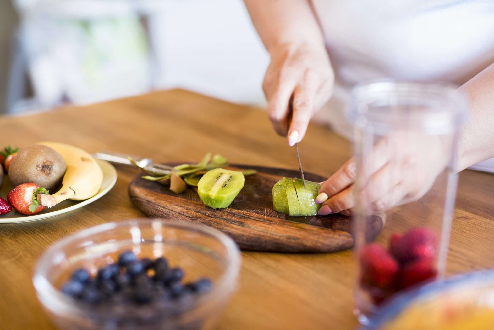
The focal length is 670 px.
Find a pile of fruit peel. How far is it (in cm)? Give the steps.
Location: (191, 172)
Edges: (143, 178), (254, 170)
Apparent span = √((254 − 143)² + (178 − 170)²) = 111 px
Real span ≈ 12.6 cm
Distance = focal length × real span / apparent span = 670 × 12.6 / 111 = 76.1 cm
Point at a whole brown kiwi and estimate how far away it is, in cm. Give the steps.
Location: (37, 167)
Edges: (10, 165), (66, 168)
Apparent span = √((66 − 10)² + (168 − 165)²) = 56 px
Real span ≈ 5.8 cm
Distance = focal length × real span / apparent span = 670 × 5.8 / 56 = 69.4 cm
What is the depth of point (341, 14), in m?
0.869
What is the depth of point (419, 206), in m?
0.554
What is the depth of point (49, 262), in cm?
53.6
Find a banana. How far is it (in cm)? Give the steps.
Location: (74, 175)
Edges: (67, 199), (82, 149)
Apparent span = √((82 − 67)² + (199 − 149)²) = 52 px
Real span ≈ 5.5 cm
Distance = focal length × real span / apparent span = 670 × 5.5 / 52 = 70.9 cm
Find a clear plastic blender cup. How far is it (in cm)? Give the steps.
Location: (402, 183)
Edges: (365, 322), (412, 82)
Apparent span = √((412 − 365)² + (322 − 82)²) = 245 px
Real span ≈ 19.0 cm
Distance = focal length × real span / apparent span = 670 × 19.0 / 245 = 52.0 cm
